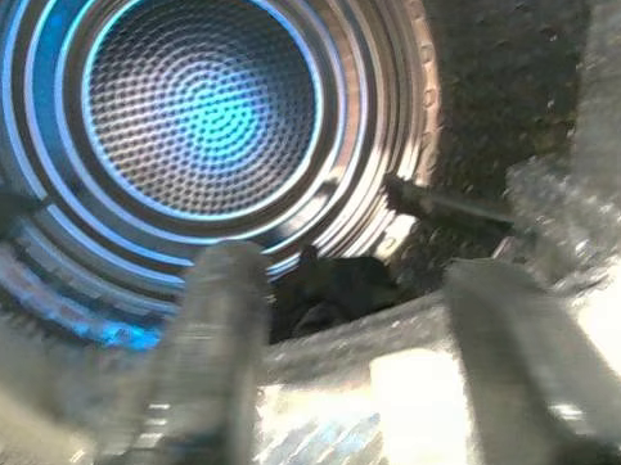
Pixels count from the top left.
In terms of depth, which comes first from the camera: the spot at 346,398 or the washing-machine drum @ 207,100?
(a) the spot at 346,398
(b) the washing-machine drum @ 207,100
(a) the spot at 346,398
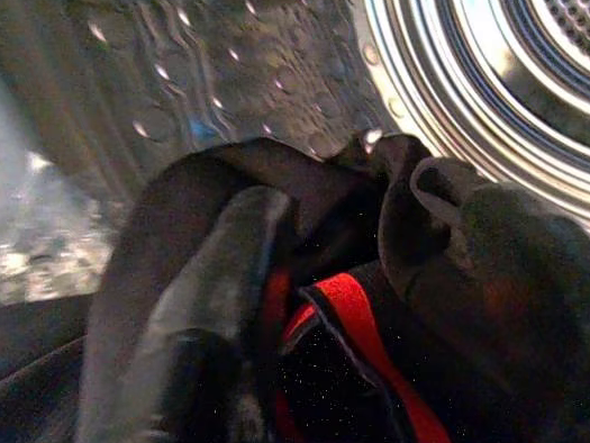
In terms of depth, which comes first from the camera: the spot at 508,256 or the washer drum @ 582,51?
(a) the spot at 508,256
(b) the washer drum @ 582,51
(a) the spot at 508,256
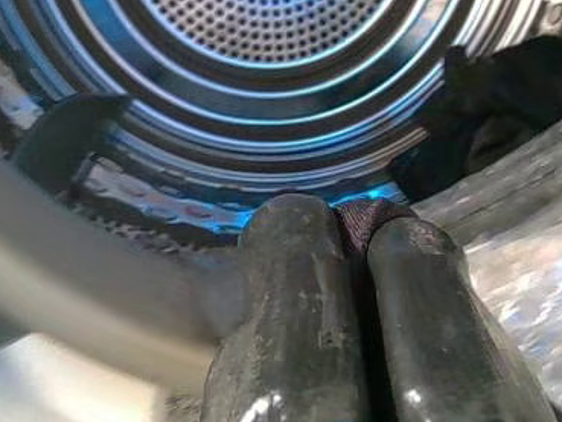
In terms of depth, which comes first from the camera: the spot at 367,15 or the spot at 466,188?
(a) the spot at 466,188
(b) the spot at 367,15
(a) the spot at 466,188
